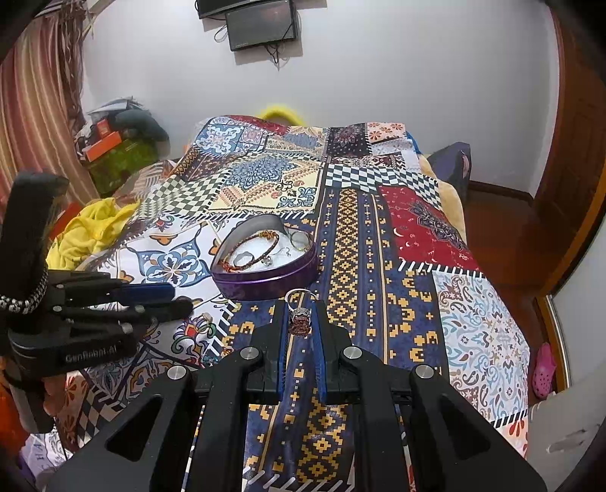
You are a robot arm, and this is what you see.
[INFO] depth of the dark red stone seen at x=300, y=322 (cm): 12
[INFO] depth of the spot at x=251, y=81 (cm): 115
[INFO] depth of the purple heart-shaped tin seen at x=265, y=261 (cm): 21
[INFO] depth of the spot at x=386, y=131 (cm): 62
[INFO] depth of the spot at x=281, y=311 (cm): 11
[INFO] depth of the spot at x=136, y=84 (cm): 114
